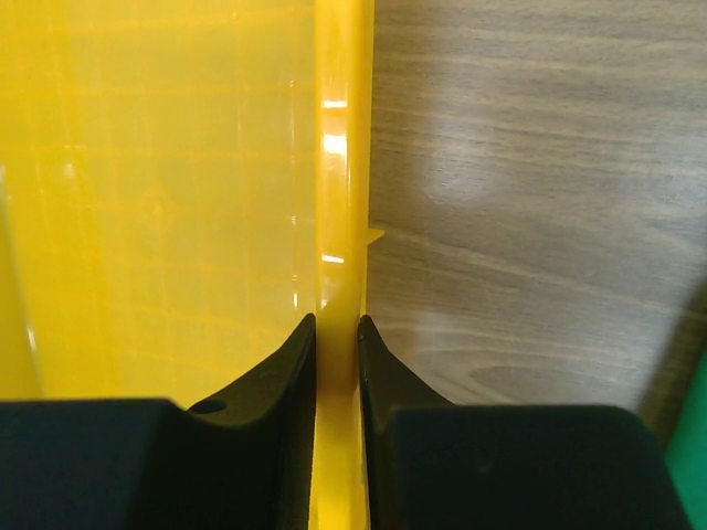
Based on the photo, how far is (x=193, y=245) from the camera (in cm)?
20.7

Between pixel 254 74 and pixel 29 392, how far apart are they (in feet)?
0.737

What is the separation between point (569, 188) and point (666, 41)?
0.170ft

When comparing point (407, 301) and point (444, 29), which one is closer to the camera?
point (444, 29)

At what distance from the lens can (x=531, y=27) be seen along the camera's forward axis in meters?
0.147

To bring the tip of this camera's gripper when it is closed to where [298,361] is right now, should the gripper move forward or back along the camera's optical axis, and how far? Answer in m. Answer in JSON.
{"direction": "back", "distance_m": 0.049}

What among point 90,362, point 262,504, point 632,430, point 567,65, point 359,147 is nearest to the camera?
point 632,430

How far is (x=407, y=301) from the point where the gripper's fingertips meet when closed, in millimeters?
47

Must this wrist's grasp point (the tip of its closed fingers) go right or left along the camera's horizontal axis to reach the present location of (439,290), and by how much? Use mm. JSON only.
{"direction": "right", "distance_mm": 40}

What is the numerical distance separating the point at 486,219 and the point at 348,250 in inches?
2.91

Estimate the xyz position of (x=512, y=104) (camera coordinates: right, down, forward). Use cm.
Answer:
(5.6, -6.0, 15.5)

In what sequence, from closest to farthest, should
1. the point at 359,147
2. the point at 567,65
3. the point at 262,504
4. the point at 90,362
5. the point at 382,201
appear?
1. the point at 262,504
2. the point at 359,147
3. the point at 567,65
4. the point at 382,201
5. the point at 90,362

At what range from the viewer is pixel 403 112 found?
6.60 inches

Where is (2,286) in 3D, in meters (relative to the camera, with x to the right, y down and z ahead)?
(-0.195, 0.008, 0.236)

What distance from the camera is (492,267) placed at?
0.565 feet

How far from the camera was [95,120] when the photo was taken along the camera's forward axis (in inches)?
8.08

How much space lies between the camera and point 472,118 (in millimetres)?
160

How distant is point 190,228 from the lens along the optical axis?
0.671 feet

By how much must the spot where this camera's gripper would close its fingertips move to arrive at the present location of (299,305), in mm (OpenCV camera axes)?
(-20, -1, 49)

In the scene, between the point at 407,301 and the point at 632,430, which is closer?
the point at 632,430

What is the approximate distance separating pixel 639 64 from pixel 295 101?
122mm

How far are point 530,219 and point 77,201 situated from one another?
21.8 centimetres

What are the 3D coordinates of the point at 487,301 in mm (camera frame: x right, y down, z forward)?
(53, 13, 176)

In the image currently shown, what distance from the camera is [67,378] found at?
0.250m

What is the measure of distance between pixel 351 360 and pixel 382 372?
0.034 m

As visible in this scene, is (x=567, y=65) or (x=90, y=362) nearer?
(x=567, y=65)

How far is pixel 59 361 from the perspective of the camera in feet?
0.817
